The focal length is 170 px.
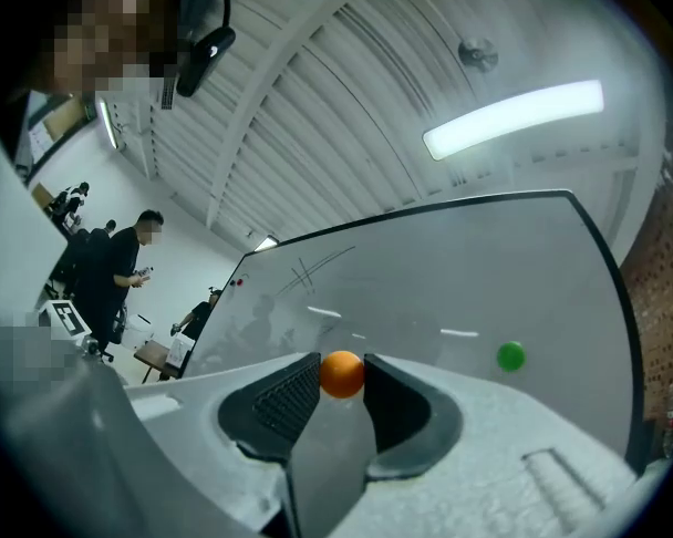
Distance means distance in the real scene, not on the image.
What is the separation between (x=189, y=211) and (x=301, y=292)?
4.337m

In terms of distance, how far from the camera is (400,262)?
0.878ft

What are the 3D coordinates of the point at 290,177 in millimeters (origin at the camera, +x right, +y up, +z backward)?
(-534, 1055, -1770)

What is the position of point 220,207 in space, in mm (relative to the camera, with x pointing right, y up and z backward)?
(-2203, 1171, -2743)

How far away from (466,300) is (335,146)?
5.336 ft

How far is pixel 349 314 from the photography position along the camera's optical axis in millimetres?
266

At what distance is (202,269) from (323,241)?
383.3 centimetres

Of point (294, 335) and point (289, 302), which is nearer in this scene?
point (294, 335)

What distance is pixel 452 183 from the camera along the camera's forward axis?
1.201m

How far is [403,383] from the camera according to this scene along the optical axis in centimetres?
6.3

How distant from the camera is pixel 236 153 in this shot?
1612mm

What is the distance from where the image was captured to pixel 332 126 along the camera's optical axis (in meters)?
1.172

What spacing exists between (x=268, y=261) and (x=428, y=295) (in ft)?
1.774

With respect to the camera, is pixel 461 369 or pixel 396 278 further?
pixel 396 278

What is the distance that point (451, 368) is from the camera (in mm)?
145

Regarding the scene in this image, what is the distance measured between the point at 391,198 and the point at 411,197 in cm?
20.1

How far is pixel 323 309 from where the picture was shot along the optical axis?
0.305 metres

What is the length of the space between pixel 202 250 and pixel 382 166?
149.56 inches

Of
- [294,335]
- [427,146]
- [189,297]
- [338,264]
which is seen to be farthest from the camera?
[189,297]

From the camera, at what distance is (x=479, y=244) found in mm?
200

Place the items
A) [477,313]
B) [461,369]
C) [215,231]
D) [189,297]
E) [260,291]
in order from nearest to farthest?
[461,369], [477,313], [260,291], [189,297], [215,231]

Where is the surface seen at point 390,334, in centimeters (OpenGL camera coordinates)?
(7.2, -8.8, -20.9)
